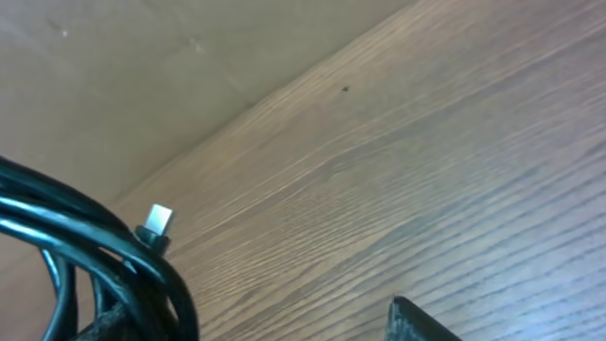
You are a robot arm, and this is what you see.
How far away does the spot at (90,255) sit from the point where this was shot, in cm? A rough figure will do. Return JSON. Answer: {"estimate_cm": 8}
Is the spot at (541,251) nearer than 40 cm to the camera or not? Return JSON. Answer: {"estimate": true}
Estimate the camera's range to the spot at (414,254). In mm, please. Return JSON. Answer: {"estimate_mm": 314}
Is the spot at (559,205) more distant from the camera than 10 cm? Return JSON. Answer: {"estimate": true}
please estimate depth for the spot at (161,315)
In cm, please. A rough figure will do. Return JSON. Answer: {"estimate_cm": 9}
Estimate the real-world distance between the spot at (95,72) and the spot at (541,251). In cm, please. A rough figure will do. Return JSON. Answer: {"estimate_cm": 49}
